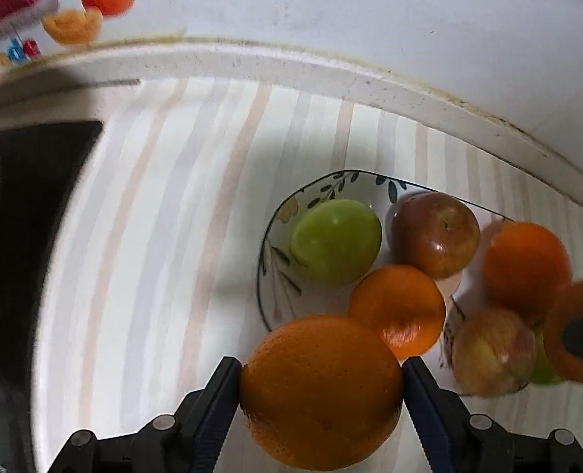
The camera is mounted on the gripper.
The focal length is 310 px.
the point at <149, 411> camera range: 179 mm
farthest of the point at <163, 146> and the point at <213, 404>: the point at <163, 146>
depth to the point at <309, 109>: 273 mm
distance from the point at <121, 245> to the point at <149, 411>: 129 mm
